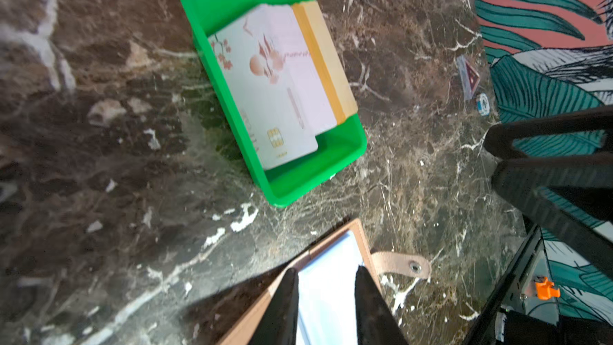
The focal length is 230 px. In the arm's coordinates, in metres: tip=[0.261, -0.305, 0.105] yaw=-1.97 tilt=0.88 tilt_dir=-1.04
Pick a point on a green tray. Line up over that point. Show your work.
Green tray: at (215, 1)
Going straight down, the gripper lands at: (246, 245)
Error right in the picture ≈ -0.040 m
Error up in the picture ≈ 0.141 m
Picture right, in the arm's axes = (cos(yaw), sin(yaw)) = (cos(-1.97), sin(-1.97)) = (-0.389, -0.921)
Picture up, in the arm's axes = (-sin(yaw), cos(yaw)) = (0.921, -0.389)
Move = error right × picture right + error up × picture up = -0.040 × (-0.389, -0.921) + 0.141 × (0.921, -0.389) = (0.145, -0.018) m
Goal = tip + move = (0.261, -0.305) + (0.145, -0.018) = (0.406, -0.323) m
Length of the move = √(0.145² + (-0.018)²) = 0.146 m
Lined up already (within 0.02 m)? 0.146 ≥ 0.02, so no
